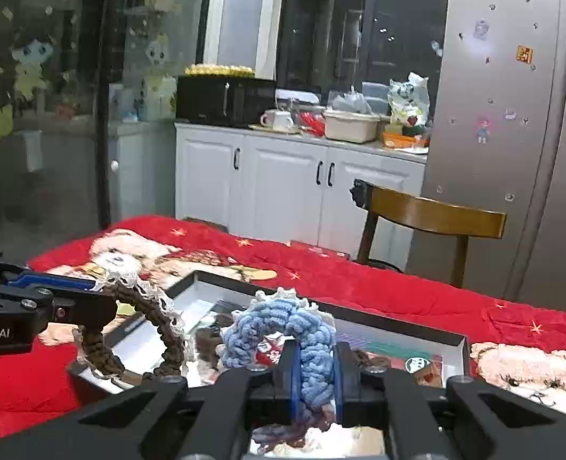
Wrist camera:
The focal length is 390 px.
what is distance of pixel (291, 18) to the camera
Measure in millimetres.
2219 mm
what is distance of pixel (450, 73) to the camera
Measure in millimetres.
1186 mm
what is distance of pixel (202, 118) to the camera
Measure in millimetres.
2069 mm
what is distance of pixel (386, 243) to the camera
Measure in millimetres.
1800 mm
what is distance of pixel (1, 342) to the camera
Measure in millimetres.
124 mm
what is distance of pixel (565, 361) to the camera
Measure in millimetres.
371 mm
